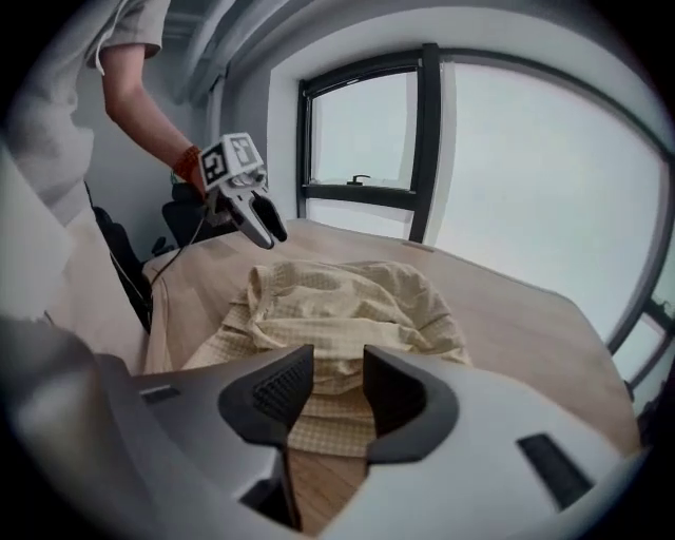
1. Tell me if the point at (371, 170) is farther away than the point at (343, 216). True or false?
false
2. Which is closest to the camera between the point at (327, 172) and the point at (197, 290)? Use a full sentence.
Out of the point at (327, 172) and the point at (197, 290), closest to the camera is the point at (197, 290).
3. Range to the point at (427, 214)? Use a full sentence.
In this image, the depth of the point at (427, 214) is roughly 71.9 cm.
4. What distance is the point at (329, 151) from the camera at? Use a full sentence.
The camera sees the point at (329, 151) at a depth of 101.8 cm.
